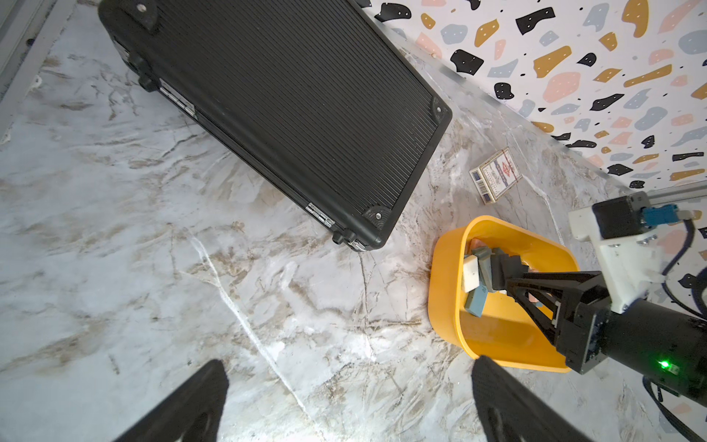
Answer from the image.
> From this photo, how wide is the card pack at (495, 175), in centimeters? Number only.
5.6
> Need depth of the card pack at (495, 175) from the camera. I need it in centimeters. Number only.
39.6
